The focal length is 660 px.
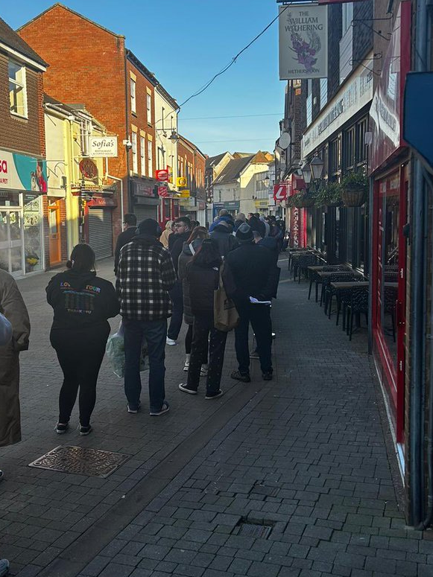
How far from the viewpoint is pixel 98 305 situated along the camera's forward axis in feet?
18.5

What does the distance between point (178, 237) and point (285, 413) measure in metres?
4.39

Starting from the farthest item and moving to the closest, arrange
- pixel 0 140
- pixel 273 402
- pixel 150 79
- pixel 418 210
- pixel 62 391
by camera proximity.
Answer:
pixel 150 79
pixel 0 140
pixel 273 402
pixel 62 391
pixel 418 210

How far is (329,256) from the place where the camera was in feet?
55.9

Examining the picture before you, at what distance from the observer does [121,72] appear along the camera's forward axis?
3151cm

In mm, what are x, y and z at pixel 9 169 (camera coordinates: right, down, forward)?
(-5666, -3264, 17833)

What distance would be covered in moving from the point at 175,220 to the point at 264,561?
7.32m

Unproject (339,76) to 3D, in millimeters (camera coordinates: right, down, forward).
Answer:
(2757, -4777, 14925)

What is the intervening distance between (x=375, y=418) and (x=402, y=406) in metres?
1.24

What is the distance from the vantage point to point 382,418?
20.8 ft

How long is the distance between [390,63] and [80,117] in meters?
21.3

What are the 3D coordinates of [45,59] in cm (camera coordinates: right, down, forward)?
(-841, -1128, 3193)

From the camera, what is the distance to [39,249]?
68.7 ft

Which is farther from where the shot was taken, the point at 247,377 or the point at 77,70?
the point at 77,70

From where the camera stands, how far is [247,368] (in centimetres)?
773

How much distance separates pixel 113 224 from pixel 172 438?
26425mm

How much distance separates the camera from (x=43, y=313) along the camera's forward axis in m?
12.9

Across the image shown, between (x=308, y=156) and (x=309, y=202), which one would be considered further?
(x=308, y=156)

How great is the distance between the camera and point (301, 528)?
4135mm

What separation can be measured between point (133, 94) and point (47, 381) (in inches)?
1120

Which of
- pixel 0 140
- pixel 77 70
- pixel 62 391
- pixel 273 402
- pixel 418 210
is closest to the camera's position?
pixel 418 210

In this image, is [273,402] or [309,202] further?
[309,202]

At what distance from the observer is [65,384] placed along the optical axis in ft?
19.0
